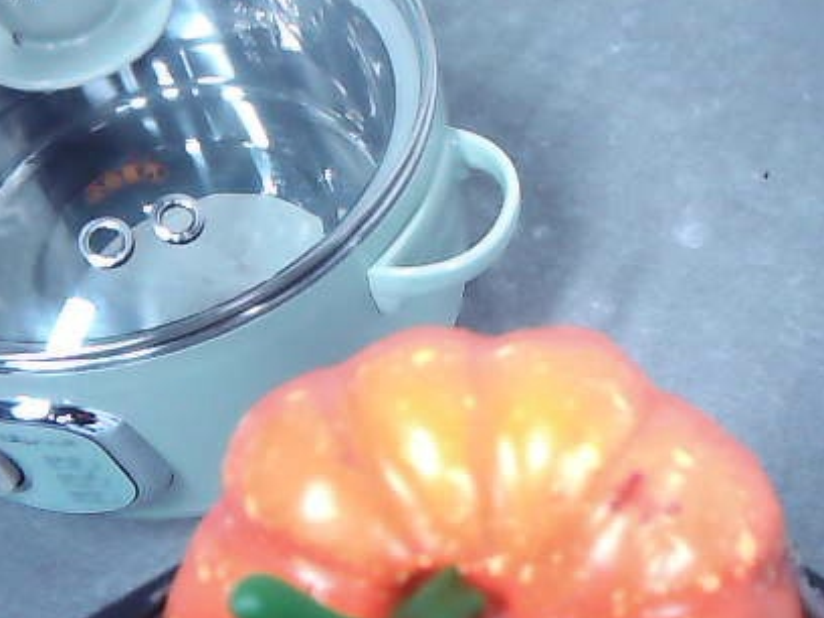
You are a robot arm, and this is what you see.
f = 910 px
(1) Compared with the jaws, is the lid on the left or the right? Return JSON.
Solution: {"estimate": "left"}
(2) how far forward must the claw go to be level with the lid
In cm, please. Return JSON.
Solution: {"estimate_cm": 16.5}
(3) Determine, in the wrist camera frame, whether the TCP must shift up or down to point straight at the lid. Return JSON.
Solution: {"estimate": "up"}
